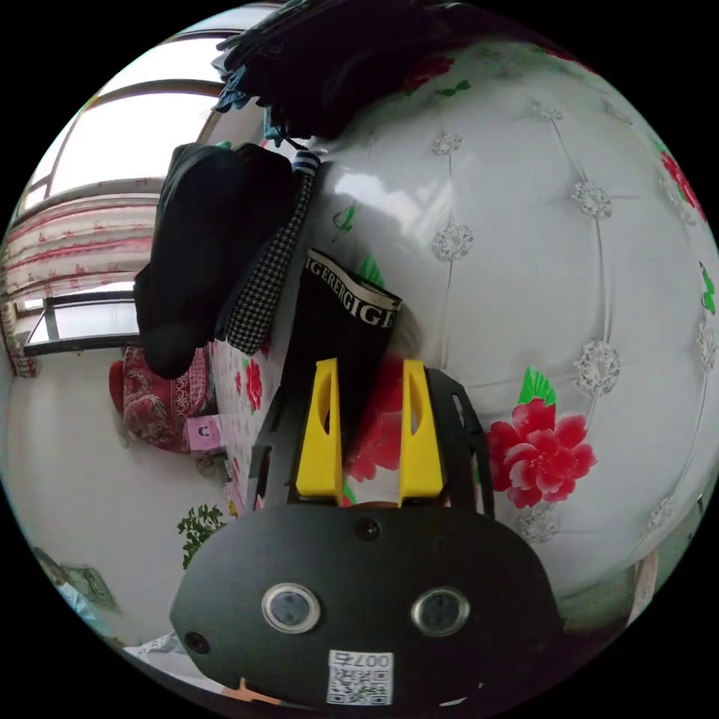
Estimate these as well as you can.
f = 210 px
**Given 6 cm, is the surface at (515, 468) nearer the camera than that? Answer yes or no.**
no

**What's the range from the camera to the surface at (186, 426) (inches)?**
roughly 41.1 in

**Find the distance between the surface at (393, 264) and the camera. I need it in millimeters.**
roughly 197 mm

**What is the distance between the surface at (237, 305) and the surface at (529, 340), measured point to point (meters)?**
roughly 0.435 m

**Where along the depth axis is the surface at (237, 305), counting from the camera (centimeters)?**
roughly 35.0 cm

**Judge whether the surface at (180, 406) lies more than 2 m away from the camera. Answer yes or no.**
no

